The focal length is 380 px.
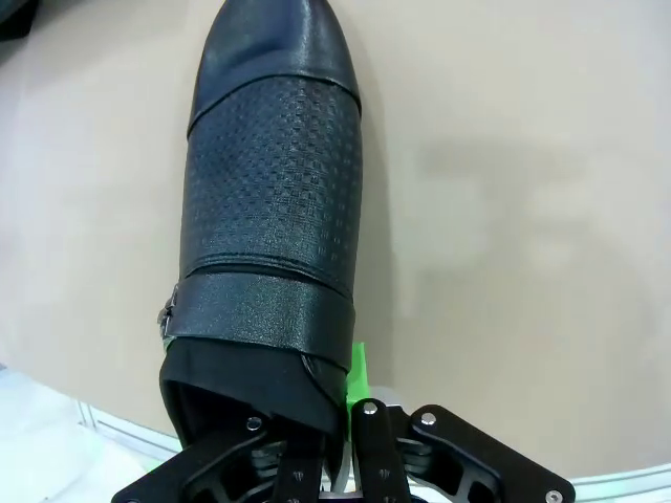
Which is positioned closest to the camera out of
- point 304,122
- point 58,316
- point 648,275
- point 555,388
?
point 304,122

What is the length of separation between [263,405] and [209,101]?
0.116 meters

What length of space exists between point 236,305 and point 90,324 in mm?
242

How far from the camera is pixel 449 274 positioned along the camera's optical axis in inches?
7.15

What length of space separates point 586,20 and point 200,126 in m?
0.193

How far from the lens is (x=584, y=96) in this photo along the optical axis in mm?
146

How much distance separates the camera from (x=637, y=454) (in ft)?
0.534

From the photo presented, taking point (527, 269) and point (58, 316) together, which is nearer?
point (527, 269)

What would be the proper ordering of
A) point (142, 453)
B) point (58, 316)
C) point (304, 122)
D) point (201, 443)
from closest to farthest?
point (201, 443)
point (304, 122)
point (58, 316)
point (142, 453)

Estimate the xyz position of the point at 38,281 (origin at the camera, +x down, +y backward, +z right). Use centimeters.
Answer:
(2.2, -28.6, -28.4)

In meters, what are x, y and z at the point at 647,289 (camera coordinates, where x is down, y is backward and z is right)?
(0.016, -0.151, 0.163)

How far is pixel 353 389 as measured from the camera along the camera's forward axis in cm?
12.4

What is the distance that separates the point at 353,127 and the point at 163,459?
1.838 ft

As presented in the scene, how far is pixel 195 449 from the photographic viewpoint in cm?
8.4

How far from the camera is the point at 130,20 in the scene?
0.208 m

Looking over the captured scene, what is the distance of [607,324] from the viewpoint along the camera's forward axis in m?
0.161

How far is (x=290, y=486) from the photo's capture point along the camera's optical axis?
0.246 ft

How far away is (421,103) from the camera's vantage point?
170mm

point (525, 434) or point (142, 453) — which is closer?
point (525, 434)

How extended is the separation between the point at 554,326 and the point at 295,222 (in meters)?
0.143

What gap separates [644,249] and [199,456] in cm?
21.0

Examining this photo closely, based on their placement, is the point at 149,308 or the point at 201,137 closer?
the point at 201,137

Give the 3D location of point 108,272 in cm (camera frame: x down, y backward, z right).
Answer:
(1.1, -24.9, -16.9)
